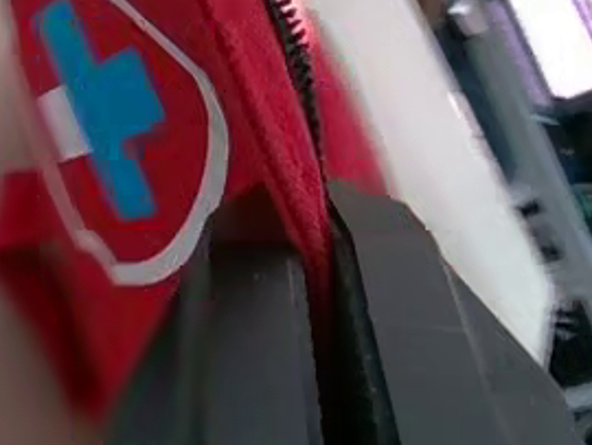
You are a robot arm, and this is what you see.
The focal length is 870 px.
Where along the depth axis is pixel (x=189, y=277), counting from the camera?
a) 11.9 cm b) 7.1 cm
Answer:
b
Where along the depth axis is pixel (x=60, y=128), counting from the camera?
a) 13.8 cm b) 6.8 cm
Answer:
a
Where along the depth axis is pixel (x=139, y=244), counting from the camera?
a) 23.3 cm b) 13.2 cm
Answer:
b
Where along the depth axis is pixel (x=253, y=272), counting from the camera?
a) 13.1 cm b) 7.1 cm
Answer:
b
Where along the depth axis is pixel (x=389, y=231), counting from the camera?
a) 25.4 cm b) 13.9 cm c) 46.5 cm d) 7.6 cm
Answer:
d
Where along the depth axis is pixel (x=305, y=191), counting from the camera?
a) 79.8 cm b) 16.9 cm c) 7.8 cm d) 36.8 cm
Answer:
c
